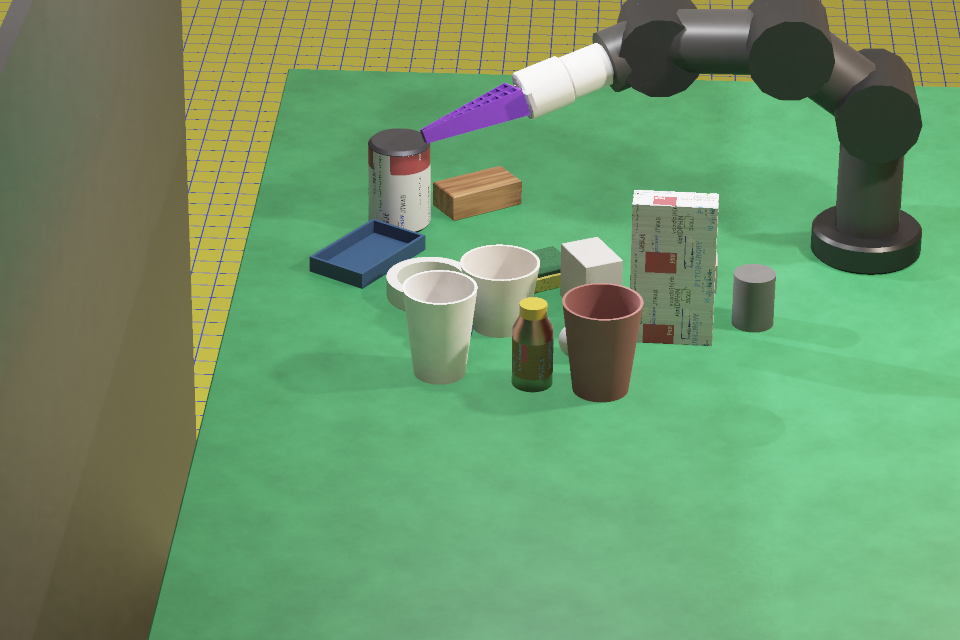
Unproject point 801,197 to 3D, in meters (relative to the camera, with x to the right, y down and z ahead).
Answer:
(0.392, -0.149, 4.180)

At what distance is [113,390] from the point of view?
3988mm

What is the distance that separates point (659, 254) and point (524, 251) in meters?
0.17

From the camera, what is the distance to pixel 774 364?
3802mm

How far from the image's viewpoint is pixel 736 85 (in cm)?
447.7

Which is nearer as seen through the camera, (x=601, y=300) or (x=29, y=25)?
(x=29, y=25)

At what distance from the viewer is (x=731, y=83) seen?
448.3cm

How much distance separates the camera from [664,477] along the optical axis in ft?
11.75

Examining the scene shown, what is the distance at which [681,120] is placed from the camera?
437.8 centimetres

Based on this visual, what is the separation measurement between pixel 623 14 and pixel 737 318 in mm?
422

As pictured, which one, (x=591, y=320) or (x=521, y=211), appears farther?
(x=521, y=211)

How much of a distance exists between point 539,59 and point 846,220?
103.31 inches

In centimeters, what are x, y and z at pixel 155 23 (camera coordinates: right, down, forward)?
(-40.2, -36.7, 424.9)

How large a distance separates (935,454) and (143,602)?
1.15 m

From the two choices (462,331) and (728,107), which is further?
(728,107)

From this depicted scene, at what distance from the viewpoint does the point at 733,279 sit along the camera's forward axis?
3.86 m

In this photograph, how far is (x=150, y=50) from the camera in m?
4.21
